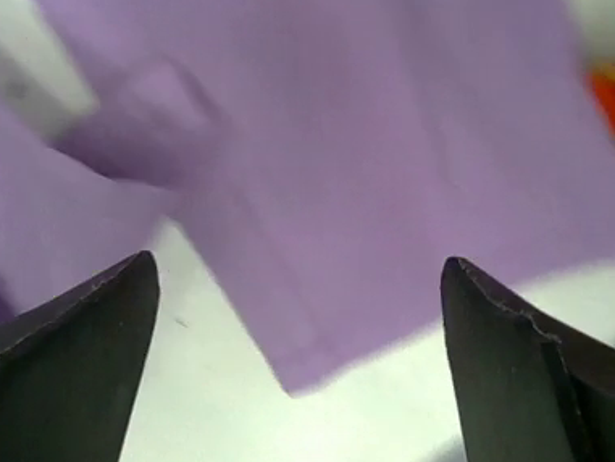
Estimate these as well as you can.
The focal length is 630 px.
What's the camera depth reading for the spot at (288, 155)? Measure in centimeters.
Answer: The spot at (288, 155) has a depth from the camera of 27 centimetres.
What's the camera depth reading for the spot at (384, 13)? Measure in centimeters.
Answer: The spot at (384, 13) has a depth from the camera of 25 centimetres.
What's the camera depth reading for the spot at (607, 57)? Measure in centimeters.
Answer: The spot at (607, 57) has a depth from the camera of 26 centimetres.
